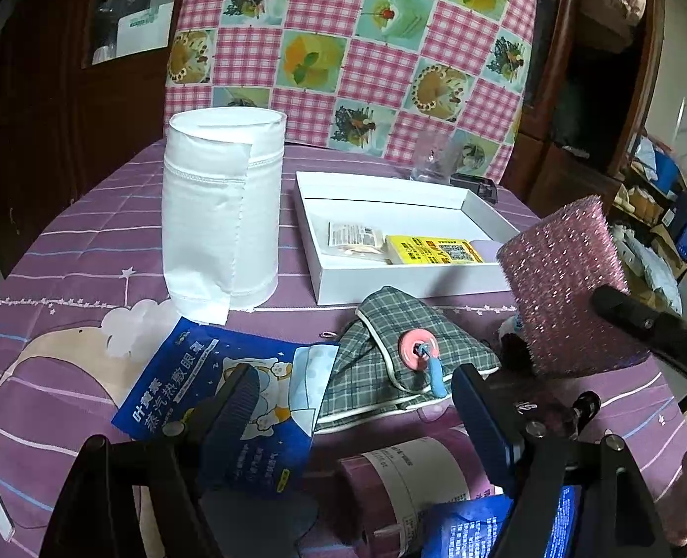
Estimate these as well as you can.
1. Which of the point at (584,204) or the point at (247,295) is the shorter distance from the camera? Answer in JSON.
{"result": "point at (584,204)"}
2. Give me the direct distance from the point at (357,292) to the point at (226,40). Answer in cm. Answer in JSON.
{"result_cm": 53.4}
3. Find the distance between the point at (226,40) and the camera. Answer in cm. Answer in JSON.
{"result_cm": 40.0}
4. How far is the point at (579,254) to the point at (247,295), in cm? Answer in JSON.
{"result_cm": 22.9}
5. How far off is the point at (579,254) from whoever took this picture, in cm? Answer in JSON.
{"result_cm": 13.5}
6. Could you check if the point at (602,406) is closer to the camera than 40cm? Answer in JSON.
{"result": true}
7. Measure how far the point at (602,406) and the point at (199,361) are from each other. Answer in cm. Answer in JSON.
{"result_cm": 34.3}
